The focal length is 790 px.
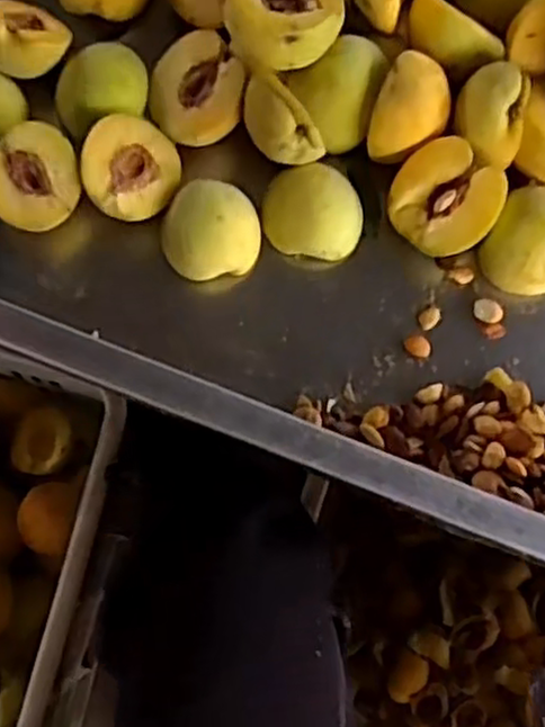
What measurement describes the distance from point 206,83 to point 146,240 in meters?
0.096

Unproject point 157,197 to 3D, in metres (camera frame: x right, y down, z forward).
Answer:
(-0.067, -0.095, 0.463)

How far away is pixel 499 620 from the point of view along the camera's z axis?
2.343ft

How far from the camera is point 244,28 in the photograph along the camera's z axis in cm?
44.7

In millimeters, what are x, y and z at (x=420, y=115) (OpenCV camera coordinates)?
(81, -136, 454)

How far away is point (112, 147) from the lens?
0.458 meters

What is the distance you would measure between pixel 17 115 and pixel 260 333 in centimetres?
19.3

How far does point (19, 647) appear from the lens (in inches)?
24.26

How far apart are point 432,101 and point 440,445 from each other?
0.622 ft

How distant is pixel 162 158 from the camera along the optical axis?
0.466m

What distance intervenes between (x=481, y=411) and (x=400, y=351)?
0.057 metres

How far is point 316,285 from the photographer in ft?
1.590

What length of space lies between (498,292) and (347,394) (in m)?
0.109

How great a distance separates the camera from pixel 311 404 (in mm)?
455

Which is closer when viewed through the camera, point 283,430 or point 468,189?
point 283,430

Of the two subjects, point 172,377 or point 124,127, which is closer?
point 172,377

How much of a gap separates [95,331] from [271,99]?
0.163 metres

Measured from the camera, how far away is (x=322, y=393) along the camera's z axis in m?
0.458

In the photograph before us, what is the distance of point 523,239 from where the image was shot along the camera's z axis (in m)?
0.457

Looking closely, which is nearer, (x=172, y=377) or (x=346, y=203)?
(x=172, y=377)

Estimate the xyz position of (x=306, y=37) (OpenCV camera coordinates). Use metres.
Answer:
(0.018, -0.173, 0.441)
